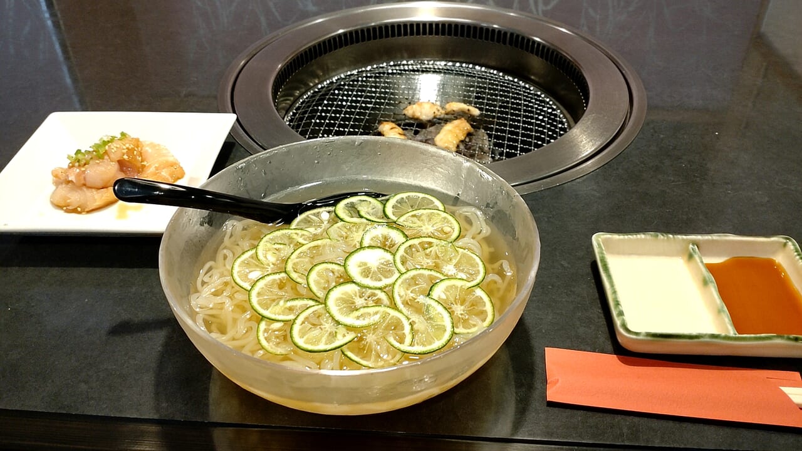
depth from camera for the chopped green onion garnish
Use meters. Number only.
0.520
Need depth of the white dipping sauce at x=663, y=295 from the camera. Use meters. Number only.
0.420
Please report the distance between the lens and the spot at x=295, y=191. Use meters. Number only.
0.475
